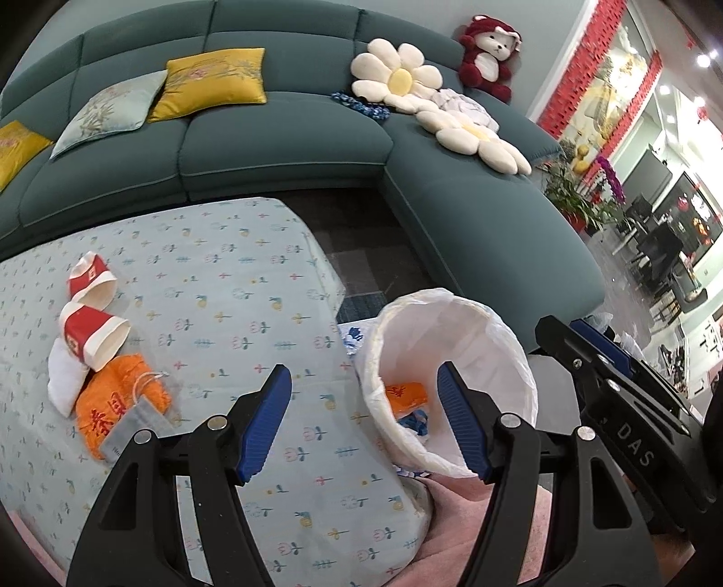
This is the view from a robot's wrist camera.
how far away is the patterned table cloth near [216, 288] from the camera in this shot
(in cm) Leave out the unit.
32.5

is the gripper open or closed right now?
it's open

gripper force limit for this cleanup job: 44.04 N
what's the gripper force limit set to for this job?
the gripper force limit is 44.04 N.

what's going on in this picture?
a black gripper with blue pads is over a cloth-covered table with paper cups and an orange packet on it, next to a white-lined bin, with a green sofa behind.

